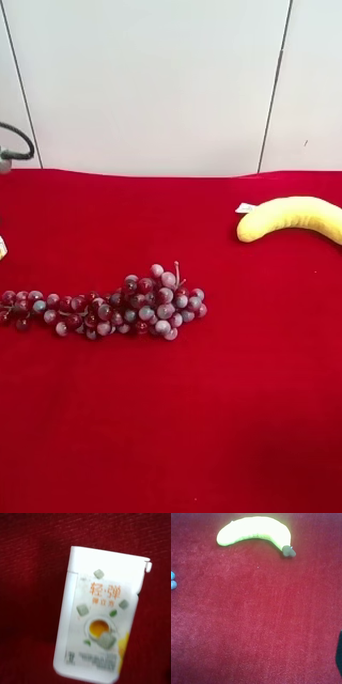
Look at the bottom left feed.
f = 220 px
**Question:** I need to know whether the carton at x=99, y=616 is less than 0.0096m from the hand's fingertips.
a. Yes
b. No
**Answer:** b.

